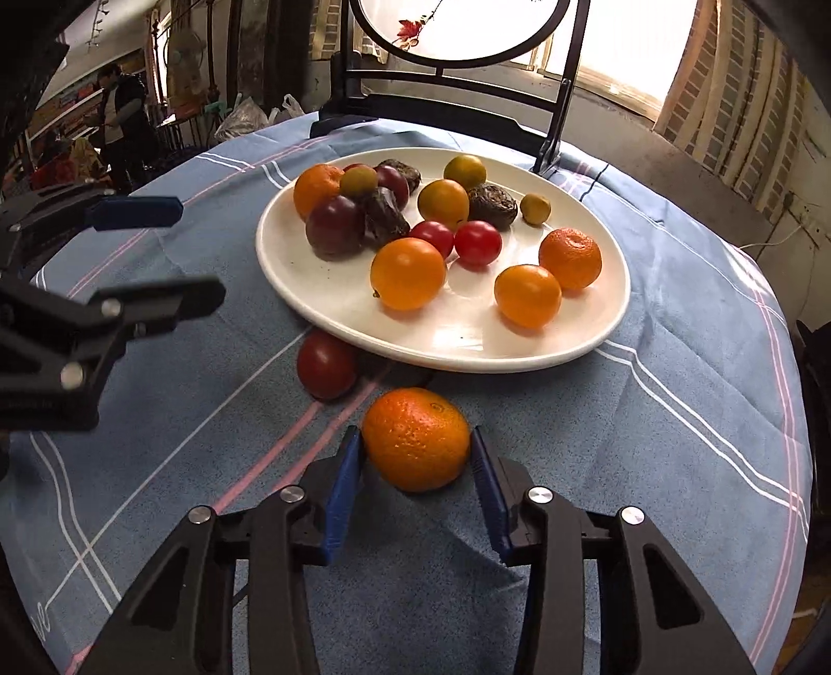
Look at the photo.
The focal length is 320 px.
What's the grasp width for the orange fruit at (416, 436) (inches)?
around 1.5 inches
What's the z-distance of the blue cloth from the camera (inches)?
around 6.0 inches
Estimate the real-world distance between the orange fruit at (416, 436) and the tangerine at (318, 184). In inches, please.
around 7.2 inches
